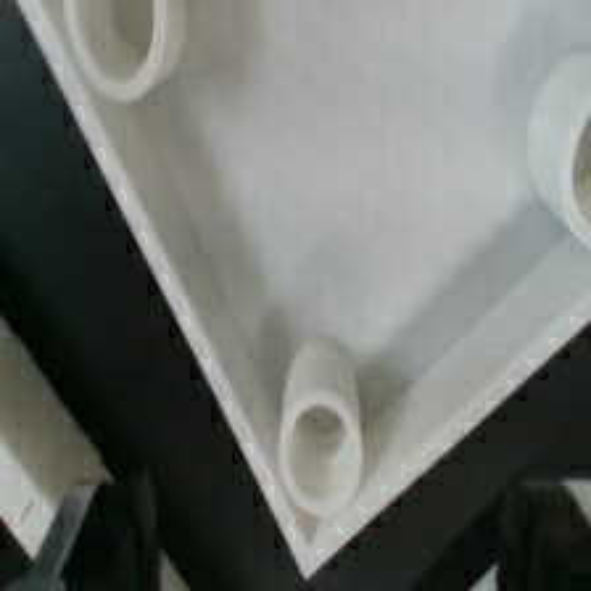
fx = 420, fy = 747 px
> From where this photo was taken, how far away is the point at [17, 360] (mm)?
179 mm
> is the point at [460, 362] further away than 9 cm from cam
yes
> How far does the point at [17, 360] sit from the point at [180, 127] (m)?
0.094 m
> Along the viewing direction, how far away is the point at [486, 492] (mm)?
190 mm
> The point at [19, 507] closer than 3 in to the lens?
no
